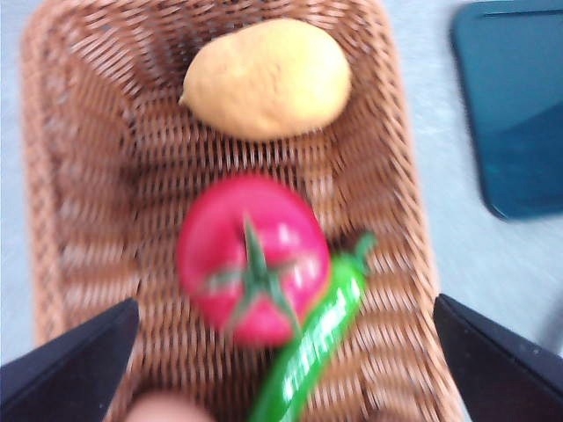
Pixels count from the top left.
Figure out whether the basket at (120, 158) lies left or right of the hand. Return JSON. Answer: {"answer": "left"}
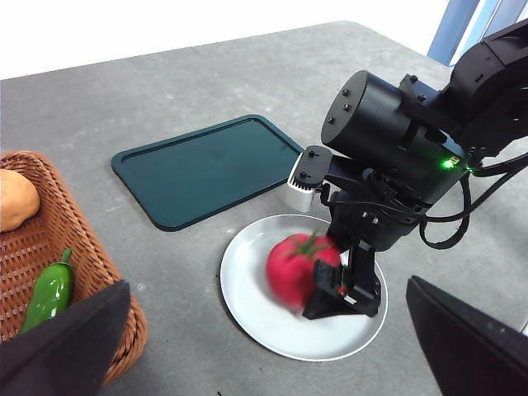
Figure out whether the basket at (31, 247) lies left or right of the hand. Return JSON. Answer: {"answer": "left"}
